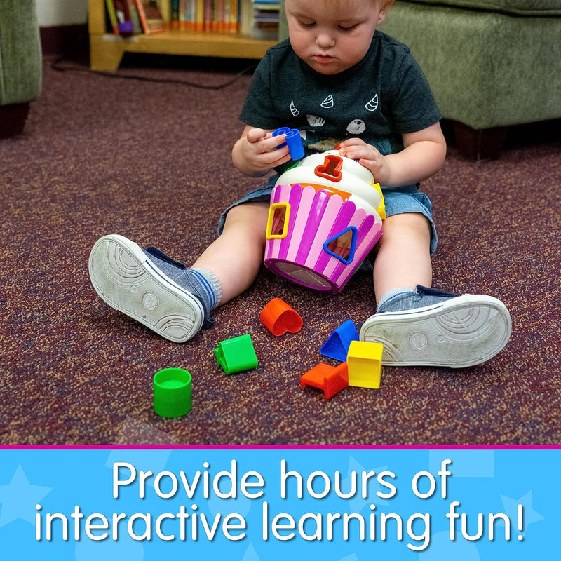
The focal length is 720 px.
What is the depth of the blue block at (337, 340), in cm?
77.1
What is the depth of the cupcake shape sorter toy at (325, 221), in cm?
82.7
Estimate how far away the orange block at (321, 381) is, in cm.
70.7
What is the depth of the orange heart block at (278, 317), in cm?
81.4
